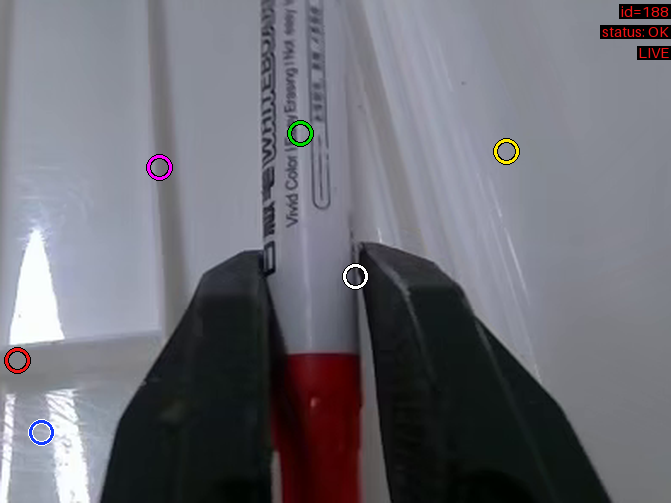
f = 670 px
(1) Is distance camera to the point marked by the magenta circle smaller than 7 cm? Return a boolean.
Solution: false
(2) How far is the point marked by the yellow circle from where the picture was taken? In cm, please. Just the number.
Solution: 14.3
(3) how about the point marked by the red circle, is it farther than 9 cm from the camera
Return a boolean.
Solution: true
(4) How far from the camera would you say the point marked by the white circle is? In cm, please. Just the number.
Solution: 9.7
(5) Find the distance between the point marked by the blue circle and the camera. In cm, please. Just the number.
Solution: 11.2
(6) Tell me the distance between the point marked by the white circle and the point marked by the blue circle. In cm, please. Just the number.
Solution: 6.2
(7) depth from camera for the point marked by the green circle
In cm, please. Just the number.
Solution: 9.9
